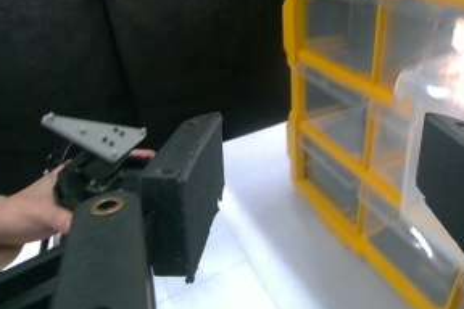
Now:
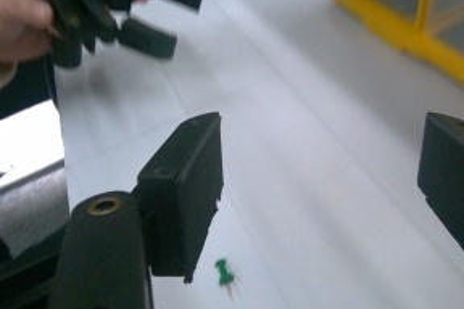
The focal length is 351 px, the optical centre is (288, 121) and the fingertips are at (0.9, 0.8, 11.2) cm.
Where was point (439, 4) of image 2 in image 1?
[370, 216]
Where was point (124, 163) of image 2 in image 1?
out of view
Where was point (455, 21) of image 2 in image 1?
[382, 228]
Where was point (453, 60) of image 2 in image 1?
[382, 263]
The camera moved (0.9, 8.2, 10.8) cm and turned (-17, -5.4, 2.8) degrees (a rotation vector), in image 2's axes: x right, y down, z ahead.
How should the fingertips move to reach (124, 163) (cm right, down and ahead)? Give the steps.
In image 1: out of view, so can't triangulate
Depth by eye ≈ 28.1 cm
Right of the camera = (x - centre x) × depth / focal length = (124 - 288) × 28.1 / 351 = -13.1 cm
Down from the camera = (y - centre y) × depth / focal length = (163 - 121) × 28.1 / 351 = 3.4 cm
Offset = (right, down, depth) - fingertips = (-13.1, 3.4, 28.1) - (0.9, 0.8, 11.2) = (-14.0, 2.6, 16.9) cm
Between the fingers? no
